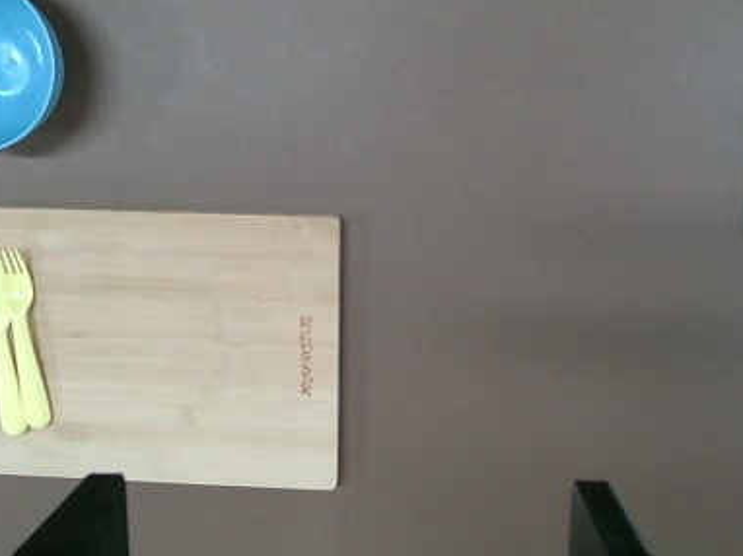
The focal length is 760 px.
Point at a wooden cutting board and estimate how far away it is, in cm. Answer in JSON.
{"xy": [185, 327], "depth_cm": 63.2}
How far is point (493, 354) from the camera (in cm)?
64.1
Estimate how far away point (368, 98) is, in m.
0.61
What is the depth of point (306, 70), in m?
0.61
